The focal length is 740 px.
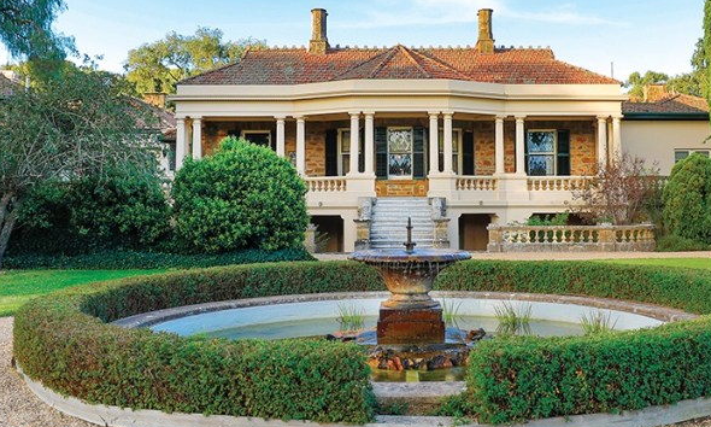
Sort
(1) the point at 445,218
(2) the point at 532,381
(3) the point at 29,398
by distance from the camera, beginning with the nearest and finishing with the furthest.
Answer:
(2) the point at 532,381 < (3) the point at 29,398 < (1) the point at 445,218

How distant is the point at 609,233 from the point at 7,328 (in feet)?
52.8

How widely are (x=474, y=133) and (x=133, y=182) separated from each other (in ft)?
44.8

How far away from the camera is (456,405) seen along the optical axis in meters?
5.85

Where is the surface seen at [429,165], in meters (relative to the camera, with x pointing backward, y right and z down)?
(-25.65, 2.61, -1.68)

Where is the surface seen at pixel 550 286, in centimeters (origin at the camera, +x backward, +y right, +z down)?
(-1235, 328, 122)

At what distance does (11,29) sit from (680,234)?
22.0m

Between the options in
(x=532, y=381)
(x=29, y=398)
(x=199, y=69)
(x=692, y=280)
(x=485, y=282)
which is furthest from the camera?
(x=199, y=69)

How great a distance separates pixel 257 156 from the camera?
18877mm

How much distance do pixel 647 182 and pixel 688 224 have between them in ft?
7.65

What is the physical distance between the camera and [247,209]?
1851 cm

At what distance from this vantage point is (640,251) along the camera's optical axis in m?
21.1

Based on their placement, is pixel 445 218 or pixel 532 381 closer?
pixel 532 381

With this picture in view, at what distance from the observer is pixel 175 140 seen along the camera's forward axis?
3246 cm

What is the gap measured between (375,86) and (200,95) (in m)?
6.60

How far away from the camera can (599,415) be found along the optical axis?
5.74m

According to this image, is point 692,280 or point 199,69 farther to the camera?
point 199,69

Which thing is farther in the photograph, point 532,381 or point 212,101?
point 212,101

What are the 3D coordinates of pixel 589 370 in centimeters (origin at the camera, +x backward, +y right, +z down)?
(-568, 180, 120)

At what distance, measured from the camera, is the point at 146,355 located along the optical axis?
615 centimetres

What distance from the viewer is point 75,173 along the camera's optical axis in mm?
17767

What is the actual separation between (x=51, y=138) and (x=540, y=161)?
17582 mm

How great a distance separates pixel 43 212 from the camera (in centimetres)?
1928
